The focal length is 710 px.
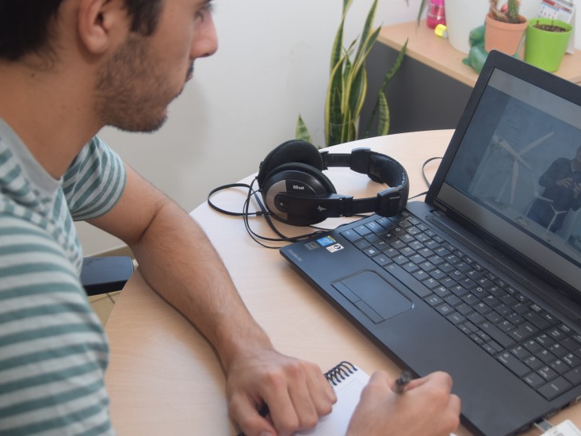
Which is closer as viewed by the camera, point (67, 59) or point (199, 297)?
point (67, 59)

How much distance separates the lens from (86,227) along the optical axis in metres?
2.21

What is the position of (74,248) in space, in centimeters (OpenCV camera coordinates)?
(-26, 4, 86)

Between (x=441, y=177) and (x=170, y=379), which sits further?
(x=441, y=177)

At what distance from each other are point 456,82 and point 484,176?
99 cm

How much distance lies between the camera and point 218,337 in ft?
2.93

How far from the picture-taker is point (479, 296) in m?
0.95

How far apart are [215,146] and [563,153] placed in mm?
1477

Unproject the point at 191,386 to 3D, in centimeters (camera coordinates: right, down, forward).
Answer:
(-12, 20, 84)

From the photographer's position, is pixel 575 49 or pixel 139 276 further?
pixel 575 49

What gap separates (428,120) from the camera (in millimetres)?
2148

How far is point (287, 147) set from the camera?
1.16m

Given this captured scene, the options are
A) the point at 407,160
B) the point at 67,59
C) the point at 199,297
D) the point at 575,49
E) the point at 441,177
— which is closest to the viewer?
the point at 67,59

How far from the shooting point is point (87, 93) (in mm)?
768

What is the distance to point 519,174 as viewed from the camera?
1003 mm

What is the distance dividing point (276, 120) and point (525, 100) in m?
1.43

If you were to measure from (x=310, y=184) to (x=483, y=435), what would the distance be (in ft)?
1.57

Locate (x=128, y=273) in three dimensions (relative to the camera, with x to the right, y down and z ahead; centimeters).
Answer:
(-26, 9, 112)

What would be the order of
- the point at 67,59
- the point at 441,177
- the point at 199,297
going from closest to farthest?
the point at 67,59 → the point at 199,297 → the point at 441,177

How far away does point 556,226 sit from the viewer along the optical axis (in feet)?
3.17

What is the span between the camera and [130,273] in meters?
1.11

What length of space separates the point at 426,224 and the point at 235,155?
134cm

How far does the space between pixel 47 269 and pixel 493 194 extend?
26.2 inches
